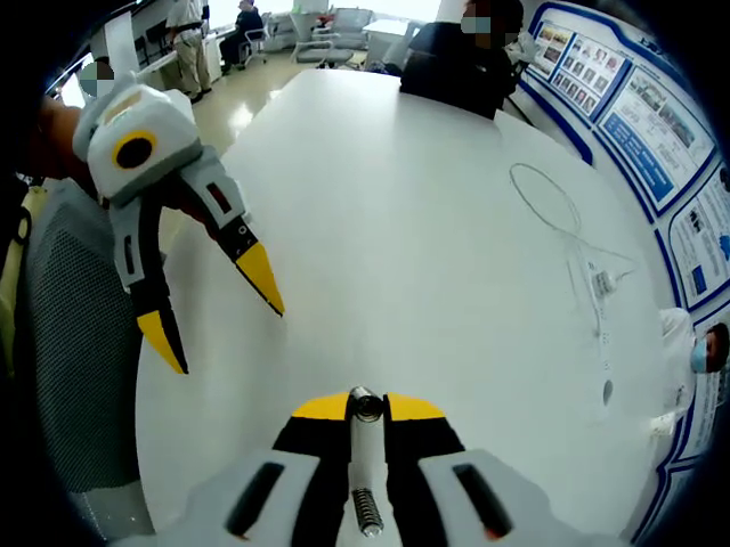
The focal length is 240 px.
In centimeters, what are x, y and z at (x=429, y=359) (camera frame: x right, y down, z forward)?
(5.1, 6.6, 19.2)

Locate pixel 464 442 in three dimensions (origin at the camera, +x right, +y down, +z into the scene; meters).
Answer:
(0.084, 0.142, 0.165)

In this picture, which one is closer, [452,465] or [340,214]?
[452,465]

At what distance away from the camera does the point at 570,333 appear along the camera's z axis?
22.3cm

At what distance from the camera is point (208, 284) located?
0.619 feet

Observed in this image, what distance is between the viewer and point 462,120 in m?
0.380

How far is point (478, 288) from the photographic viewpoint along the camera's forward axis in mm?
226

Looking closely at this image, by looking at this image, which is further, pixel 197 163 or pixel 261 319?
pixel 261 319

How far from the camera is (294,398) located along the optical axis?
0.165 metres

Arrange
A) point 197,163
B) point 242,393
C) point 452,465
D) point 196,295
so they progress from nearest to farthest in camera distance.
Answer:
point 452,465 → point 197,163 → point 242,393 → point 196,295

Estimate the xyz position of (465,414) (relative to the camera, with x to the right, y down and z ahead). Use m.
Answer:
(0.085, 0.117, 0.175)

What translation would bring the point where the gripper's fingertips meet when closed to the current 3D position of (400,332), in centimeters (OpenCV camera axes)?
(2.3, -1.9, 7.3)

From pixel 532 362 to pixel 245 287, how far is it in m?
0.294

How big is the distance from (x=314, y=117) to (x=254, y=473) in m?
0.414

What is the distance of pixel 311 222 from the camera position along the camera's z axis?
0.229 m

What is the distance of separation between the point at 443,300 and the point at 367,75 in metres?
0.563

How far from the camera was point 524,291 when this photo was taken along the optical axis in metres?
0.234

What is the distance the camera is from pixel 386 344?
7.58 inches

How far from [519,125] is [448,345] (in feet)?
2.068

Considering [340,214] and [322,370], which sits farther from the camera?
[340,214]

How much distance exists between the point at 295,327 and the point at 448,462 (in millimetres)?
160

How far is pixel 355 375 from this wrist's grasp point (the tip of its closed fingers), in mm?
57

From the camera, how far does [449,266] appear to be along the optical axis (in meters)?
0.231

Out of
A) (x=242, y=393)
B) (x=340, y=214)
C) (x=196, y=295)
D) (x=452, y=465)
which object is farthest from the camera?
(x=340, y=214)

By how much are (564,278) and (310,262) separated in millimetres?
328

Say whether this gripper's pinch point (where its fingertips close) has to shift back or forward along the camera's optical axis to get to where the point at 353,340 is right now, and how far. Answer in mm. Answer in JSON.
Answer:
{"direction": "forward", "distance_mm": 65}

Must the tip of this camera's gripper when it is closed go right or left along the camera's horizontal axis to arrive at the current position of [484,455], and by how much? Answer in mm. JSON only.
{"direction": "right", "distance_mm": 29}
